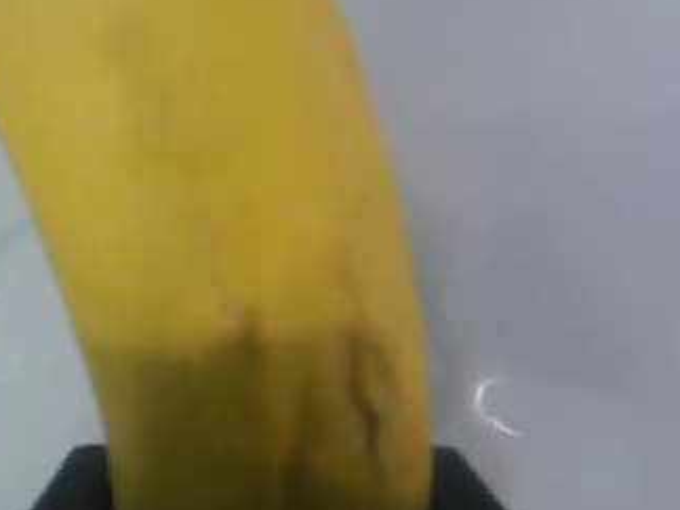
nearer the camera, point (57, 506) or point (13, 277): point (57, 506)
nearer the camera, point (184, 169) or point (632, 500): point (184, 169)
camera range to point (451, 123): 20.9 cm
